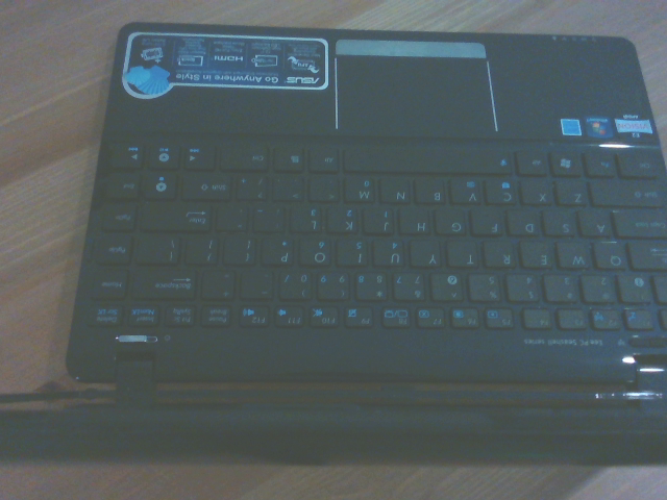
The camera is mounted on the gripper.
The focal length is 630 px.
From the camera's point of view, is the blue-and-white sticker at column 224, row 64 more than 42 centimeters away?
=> nope
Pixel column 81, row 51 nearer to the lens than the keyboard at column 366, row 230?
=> nope
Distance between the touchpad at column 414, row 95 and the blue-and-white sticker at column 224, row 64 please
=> 10.0 centimeters
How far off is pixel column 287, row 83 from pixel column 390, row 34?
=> 6.5 centimeters
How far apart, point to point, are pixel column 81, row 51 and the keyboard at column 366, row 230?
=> 19.1 centimeters
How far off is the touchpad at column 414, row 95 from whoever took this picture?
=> 33.0 centimeters
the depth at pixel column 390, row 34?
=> 34.4 centimeters
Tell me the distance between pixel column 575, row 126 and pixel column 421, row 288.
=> 12.3 centimeters
